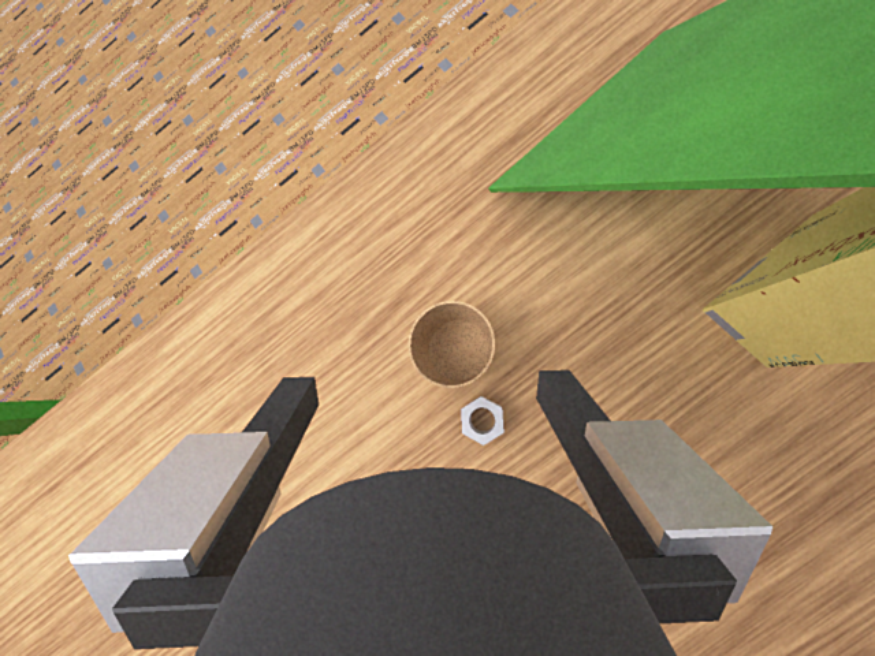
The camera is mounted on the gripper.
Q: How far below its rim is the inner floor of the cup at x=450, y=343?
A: 3.8 cm
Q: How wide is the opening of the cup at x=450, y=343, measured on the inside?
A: 4.7 cm
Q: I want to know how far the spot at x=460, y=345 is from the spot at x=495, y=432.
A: 6.0 cm
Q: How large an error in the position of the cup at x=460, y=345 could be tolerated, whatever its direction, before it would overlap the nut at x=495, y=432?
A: 1.1 cm
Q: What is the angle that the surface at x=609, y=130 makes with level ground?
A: 51°
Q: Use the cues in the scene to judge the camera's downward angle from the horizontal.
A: 76°
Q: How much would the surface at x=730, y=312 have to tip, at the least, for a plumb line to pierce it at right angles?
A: 90°
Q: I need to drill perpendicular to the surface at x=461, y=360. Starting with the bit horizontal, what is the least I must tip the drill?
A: 90°
